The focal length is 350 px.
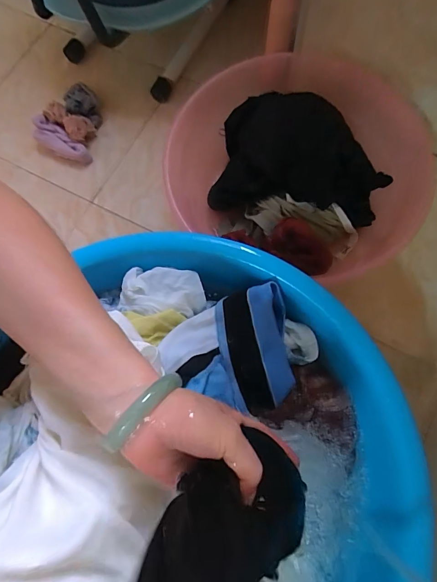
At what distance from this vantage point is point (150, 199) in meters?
0.60

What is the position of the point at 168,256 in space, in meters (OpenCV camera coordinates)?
(-0.056, -0.039, 0.399)

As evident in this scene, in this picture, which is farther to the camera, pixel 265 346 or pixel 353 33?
pixel 353 33

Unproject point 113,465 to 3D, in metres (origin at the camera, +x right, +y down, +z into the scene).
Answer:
(-0.090, 0.150, 0.308)

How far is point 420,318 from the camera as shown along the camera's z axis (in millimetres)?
518

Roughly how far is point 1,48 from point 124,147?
13.89 inches

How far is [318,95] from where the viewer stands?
0.54m

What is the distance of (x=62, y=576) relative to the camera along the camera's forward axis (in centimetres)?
28.0

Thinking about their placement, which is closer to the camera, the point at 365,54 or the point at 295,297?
the point at 295,297

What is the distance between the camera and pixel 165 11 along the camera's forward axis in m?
0.50

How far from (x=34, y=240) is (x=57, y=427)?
16.8cm

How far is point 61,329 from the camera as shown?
0.24 metres

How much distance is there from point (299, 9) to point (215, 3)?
0.21m

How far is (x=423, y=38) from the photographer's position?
0.46 m

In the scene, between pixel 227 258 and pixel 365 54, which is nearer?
pixel 227 258

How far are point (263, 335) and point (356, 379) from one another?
0.12 metres

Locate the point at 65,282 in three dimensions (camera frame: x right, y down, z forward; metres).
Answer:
(-0.111, -0.006, 0.259)

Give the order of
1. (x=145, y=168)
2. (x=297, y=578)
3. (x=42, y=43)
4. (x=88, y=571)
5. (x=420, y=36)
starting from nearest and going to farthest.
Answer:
(x=88, y=571) < (x=297, y=578) < (x=420, y=36) < (x=145, y=168) < (x=42, y=43)

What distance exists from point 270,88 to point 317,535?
0.58 m

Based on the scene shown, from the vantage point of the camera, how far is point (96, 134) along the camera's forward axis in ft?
2.11

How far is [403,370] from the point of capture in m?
0.50

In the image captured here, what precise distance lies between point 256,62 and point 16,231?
0.42 m

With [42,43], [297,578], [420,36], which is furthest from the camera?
[42,43]
